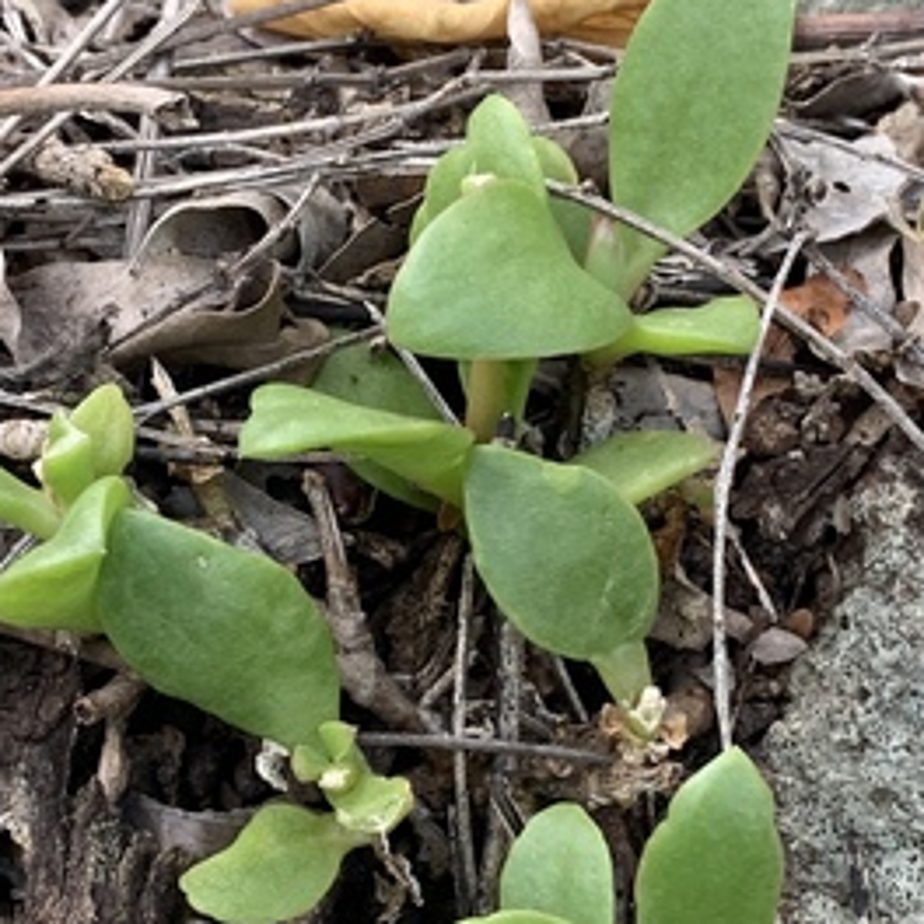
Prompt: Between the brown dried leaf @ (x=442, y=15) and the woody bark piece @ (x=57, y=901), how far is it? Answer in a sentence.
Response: As the crow flies, the woody bark piece @ (x=57, y=901) to the brown dried leaf @ (x=442, y=15) is 20.9 cm.

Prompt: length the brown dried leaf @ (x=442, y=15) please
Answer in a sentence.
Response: At full length, the brown dried leaf @ (x=442, y=15) measures close to 8.6 cm.

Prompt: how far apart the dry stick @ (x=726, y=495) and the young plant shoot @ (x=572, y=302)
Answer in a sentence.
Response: Taking depth into account, the dry stick @ (x=726, y=495) and the young plant shoot @ (x=572, y=302) are 4.9 cm apart.

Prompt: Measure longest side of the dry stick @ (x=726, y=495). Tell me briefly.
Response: Along its longest axis, the dry stick @ (x=726, y=495) measures 9.0 cm.

